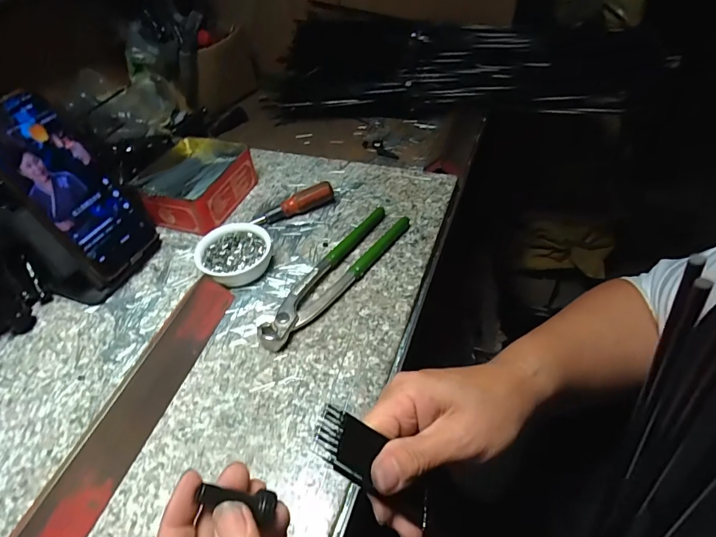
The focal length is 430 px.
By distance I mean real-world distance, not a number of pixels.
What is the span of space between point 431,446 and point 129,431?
215 millimetres

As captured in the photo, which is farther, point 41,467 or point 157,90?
point 157,90

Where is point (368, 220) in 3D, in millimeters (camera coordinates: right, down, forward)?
(10, -51, 456)

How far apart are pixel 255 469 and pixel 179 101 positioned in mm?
619

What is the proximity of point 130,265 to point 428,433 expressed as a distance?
13.10 inches

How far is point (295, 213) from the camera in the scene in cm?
48.2

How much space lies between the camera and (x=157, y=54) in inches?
25.35

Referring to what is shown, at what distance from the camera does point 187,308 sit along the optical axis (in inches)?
14.42

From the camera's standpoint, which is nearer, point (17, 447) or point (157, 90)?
point (17, 447)

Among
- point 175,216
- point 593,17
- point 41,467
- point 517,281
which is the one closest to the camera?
point 41,467

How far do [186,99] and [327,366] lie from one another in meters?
0.561

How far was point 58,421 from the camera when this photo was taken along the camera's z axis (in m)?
0.317

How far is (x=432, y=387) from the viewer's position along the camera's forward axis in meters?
0.245

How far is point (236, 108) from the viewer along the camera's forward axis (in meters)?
0.735

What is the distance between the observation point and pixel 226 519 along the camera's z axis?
191 mm

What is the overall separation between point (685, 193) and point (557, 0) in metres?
0.613

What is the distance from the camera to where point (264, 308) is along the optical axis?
387mm

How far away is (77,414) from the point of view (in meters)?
0.321

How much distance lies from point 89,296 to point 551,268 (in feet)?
3.961

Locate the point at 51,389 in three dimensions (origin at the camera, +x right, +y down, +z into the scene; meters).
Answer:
(-0.254, 0.100, 0.339)

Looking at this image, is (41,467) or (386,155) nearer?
(41,467)

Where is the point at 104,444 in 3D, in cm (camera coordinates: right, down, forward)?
(-17.5, 12.1, 28.4)

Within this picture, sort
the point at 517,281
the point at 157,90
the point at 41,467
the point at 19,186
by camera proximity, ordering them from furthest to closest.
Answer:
the point at 517,281 > the point at 157,90 > the point at 19,186 > the point at 41,467
